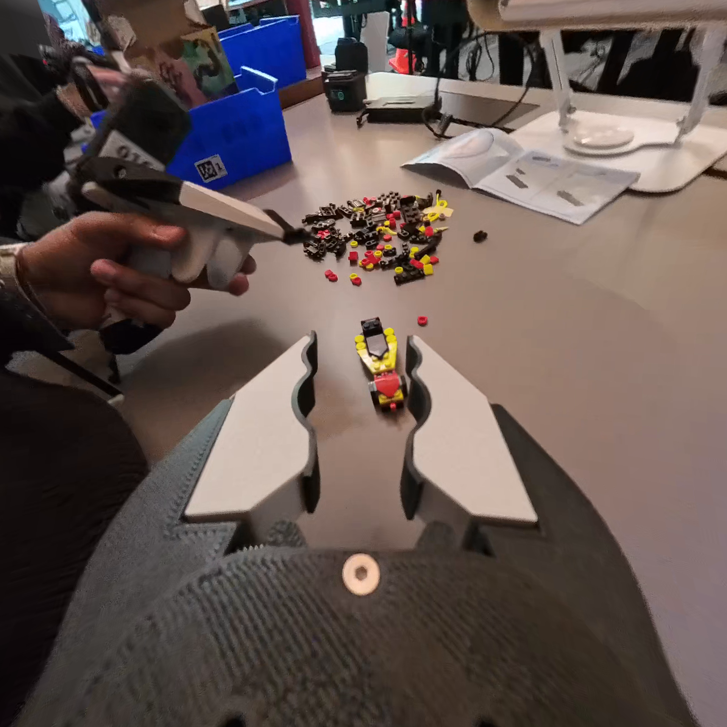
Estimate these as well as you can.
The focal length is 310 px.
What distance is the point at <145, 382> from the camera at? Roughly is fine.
27 centimeters
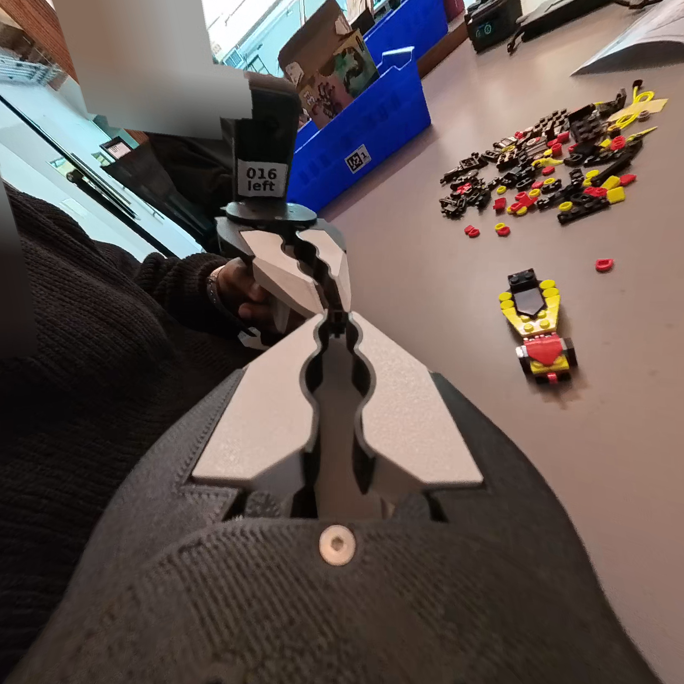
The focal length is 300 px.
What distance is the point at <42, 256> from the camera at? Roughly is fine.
22 centimeters
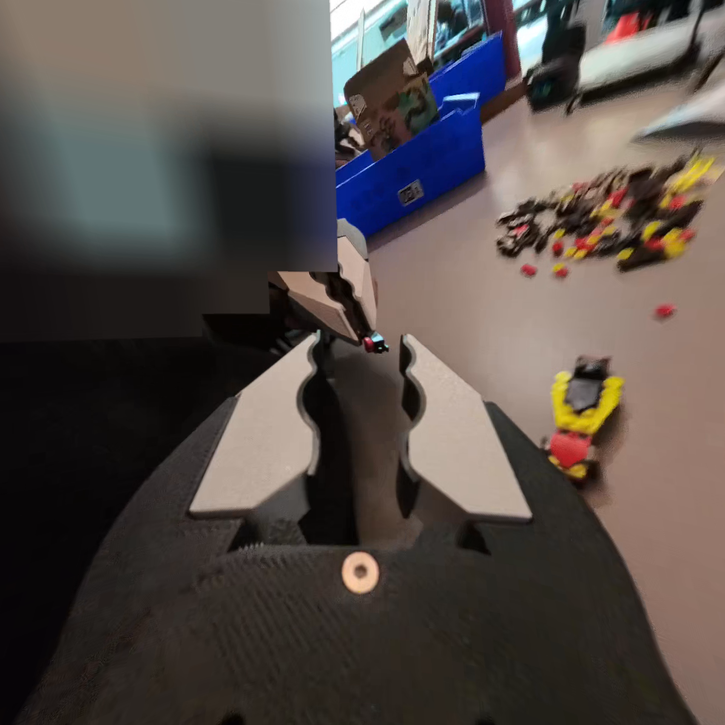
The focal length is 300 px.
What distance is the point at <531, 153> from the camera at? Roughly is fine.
48 centimeters
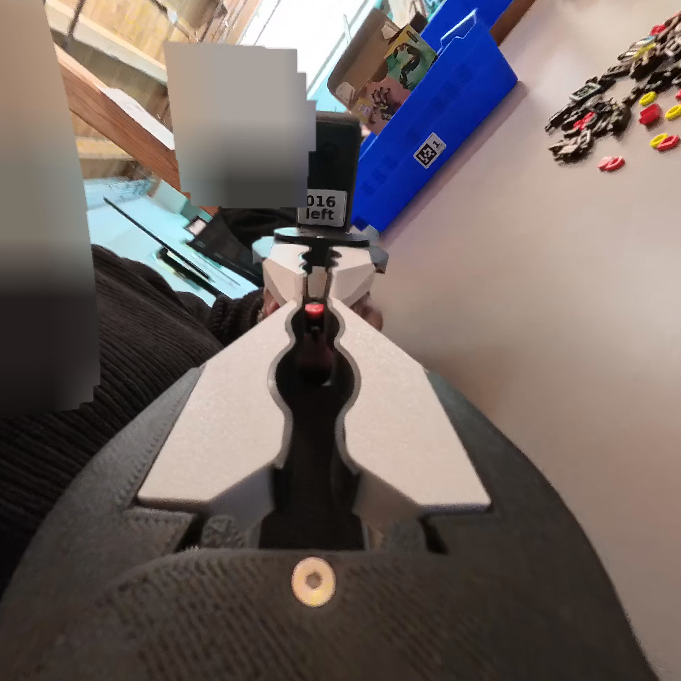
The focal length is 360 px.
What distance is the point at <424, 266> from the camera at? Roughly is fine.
38 centimeters
